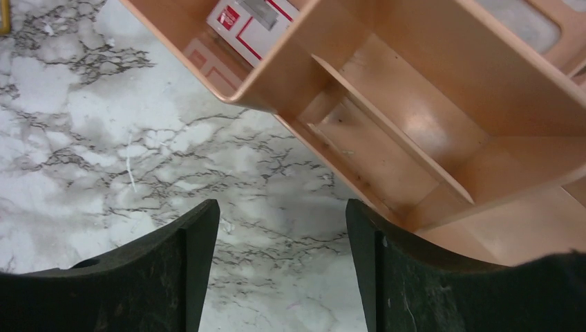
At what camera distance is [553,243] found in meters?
0.150

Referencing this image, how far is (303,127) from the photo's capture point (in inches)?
6.53

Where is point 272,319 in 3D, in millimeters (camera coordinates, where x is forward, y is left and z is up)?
(194, 14, -98)

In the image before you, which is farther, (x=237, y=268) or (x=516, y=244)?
(x=237, y=268)

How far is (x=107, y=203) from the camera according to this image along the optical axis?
0.713 feet

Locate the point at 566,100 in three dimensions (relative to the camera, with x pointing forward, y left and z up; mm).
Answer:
(79, -72, 18)

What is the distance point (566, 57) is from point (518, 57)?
0.089 metres

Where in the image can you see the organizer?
[414, 138]

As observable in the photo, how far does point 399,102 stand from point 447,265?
0.111 metres

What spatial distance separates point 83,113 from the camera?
8.45 inches

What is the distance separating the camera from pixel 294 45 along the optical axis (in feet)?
0.342

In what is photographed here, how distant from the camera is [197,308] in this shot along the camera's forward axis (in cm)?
11.4

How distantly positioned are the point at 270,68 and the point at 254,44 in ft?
0.279

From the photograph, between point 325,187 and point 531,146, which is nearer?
point 531,146

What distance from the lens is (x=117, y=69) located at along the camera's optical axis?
0.669ft

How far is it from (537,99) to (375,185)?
0.294ft

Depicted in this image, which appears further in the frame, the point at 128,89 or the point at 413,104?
the point at 128,89

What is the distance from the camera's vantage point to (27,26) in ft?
0.719
